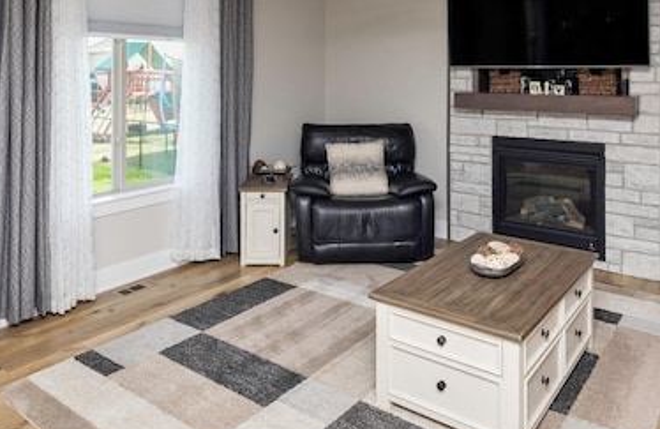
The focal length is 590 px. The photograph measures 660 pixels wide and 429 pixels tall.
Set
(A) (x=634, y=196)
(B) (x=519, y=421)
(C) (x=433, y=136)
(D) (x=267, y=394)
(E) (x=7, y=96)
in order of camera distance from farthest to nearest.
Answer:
(C) (x=433, y=136)
(A) (x=634, y=196)
(E) (x=7, y=96)
(D) (x=267, y=394)
(B) (x=519, y=421)

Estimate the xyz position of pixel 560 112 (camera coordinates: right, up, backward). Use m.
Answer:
(1.75, 0.78, -4.39)

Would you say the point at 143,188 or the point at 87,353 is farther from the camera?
the point at 143,188

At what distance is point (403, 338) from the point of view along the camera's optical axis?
100 inches

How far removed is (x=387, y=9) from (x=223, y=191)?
2.22 metres

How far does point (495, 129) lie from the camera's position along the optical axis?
15.7 feet

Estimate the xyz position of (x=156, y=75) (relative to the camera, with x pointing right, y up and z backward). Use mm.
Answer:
(-1300, 1052, -4421)

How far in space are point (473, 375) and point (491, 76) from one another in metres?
3.13

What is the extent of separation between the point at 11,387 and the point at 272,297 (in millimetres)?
1554

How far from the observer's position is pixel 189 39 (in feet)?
14.2

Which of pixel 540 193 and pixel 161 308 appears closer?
pixel 161 308

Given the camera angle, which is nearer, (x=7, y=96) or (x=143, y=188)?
(x=7, y=96)

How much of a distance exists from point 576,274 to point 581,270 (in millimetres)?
78

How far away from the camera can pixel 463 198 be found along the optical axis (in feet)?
16.6

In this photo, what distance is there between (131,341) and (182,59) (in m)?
2.19

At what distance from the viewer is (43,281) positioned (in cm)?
369

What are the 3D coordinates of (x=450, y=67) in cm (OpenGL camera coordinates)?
(103, 125, -493)

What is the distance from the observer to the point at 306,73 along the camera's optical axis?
556 centimetres

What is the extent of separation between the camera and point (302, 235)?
4.57 m

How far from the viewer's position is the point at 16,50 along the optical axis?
10.9ft

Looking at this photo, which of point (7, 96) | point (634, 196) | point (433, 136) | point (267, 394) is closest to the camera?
point (267, 394)

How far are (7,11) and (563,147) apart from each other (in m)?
3.82

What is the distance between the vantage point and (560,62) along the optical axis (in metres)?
4.27
